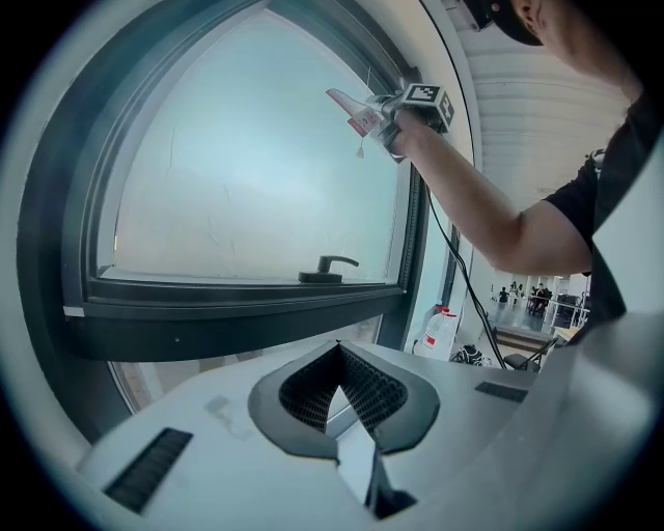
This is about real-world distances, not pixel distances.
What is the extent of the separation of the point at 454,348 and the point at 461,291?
1.01 m

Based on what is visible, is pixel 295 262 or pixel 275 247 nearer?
pixel 275 247

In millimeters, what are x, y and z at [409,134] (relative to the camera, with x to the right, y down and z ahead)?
(126, -220, 202)

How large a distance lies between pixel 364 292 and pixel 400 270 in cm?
27.2

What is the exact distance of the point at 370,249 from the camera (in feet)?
1.72

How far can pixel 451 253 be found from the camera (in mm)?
1866

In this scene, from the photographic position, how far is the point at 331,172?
36.2 centimetres

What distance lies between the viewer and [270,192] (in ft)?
0.89

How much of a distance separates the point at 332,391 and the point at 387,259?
0.59m

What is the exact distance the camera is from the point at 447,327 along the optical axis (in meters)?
1.15

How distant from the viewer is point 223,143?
0.633 feet

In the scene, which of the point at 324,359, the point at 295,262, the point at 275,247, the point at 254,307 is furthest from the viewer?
the point at 295,262

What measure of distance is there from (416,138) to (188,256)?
407 mm

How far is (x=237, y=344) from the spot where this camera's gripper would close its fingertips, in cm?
19.3

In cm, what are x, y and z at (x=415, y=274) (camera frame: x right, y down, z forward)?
(34.1, 3.9, 61.0)

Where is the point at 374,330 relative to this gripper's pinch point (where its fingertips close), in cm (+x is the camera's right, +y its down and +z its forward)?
(18.2, 25.5, 58.5)

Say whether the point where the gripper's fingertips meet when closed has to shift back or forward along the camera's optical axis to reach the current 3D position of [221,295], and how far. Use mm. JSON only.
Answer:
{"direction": "forward", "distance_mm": 77}

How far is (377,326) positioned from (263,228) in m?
0.64

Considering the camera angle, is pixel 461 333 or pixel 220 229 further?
pixel 461 333

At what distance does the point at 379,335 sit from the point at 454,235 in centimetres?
198.6

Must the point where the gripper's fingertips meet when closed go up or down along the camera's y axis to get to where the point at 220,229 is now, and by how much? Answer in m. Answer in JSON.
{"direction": "up", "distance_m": 0.112}

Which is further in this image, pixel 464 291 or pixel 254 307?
pixel 464 291

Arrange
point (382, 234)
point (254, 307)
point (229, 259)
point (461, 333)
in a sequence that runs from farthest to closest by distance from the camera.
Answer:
point (461, 333), point (382, 234), point (229, 259), point (254, 307)

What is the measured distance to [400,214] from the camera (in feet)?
2.00

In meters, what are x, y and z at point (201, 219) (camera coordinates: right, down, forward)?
(-0.209, -0.073, 0.199)

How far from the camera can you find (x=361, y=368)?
80mm

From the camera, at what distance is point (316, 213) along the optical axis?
0.35 metres
